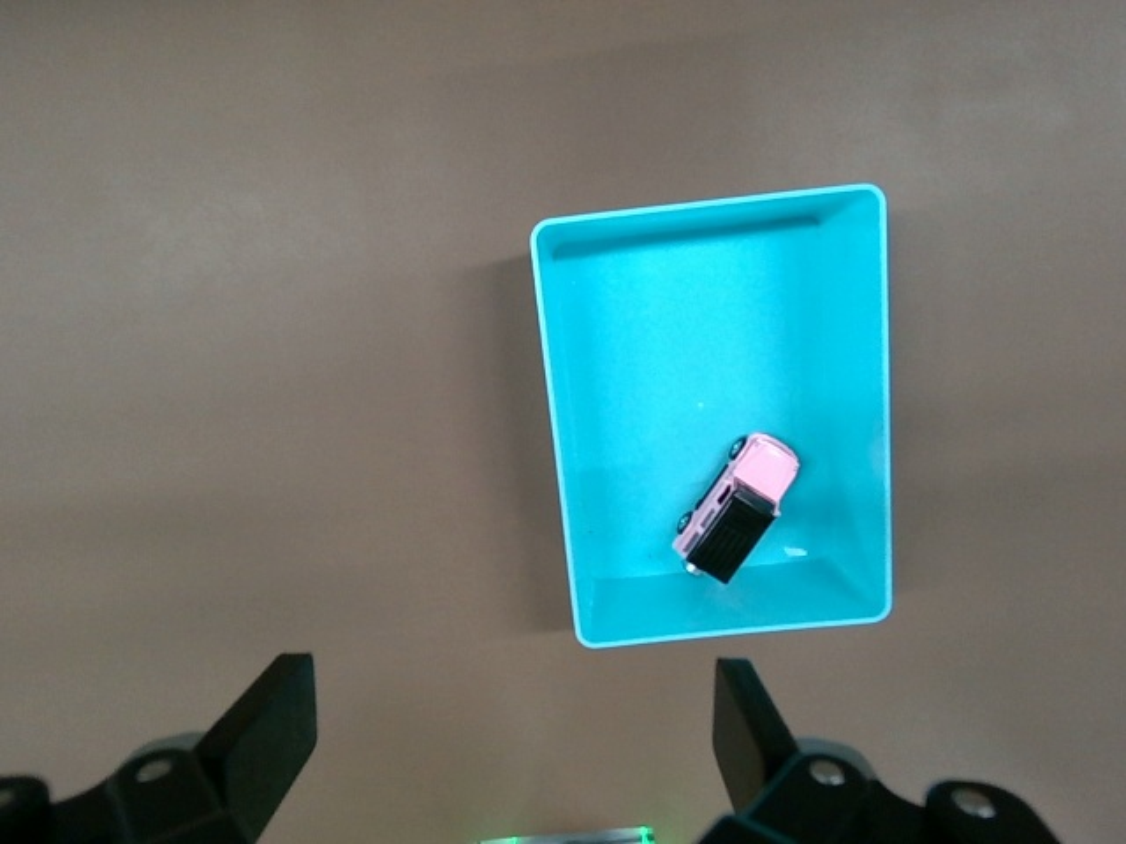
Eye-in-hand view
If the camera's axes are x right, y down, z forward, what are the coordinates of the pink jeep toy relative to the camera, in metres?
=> [0.128, 0.075, 0.539]
